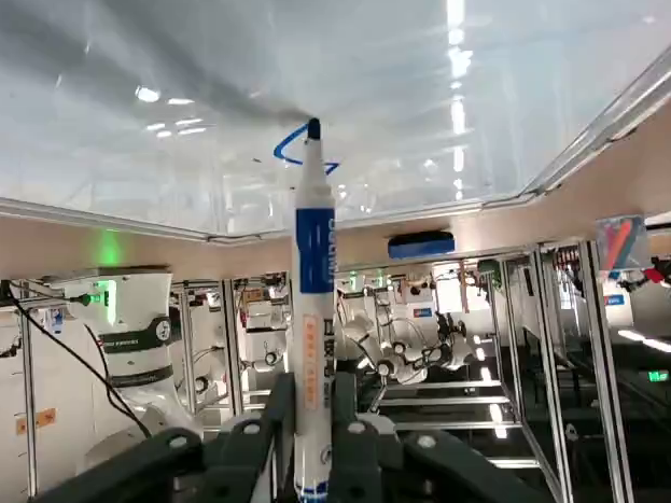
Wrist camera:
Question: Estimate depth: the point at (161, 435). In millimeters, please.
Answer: approximately 103 mm

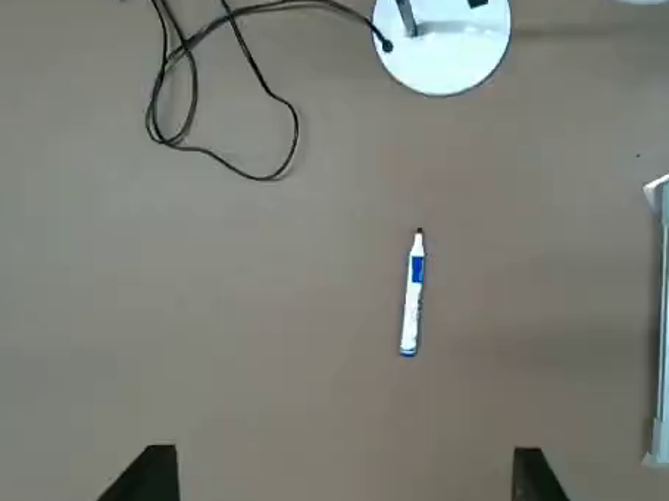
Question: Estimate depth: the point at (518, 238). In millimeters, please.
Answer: approximately 588 mm

